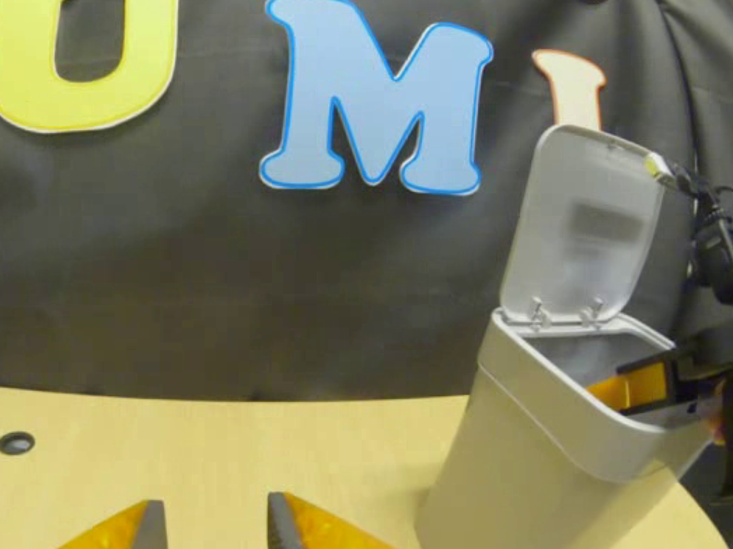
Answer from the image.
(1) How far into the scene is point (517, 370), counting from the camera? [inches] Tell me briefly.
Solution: Point (517, 370) has a depth from the camera of 14.1 in.
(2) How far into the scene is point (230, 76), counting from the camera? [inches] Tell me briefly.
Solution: Point (230, 76) has a depth from the camera of 21.0 in.
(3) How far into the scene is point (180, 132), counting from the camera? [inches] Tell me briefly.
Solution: Point (180, 132) has a depth from the camera of 20.8 in.
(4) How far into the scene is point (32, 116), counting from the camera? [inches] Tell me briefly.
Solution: Point (32, 116) has a depth from the camera of 17.5 in.
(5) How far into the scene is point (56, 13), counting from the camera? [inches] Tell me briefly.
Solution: Point (56, 13) has a depth from the camera of 16.3 in.
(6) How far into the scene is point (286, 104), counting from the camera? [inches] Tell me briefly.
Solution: Point (286, 104) has a depth from the camera of 22.3 in.
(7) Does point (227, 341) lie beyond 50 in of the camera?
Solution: No.
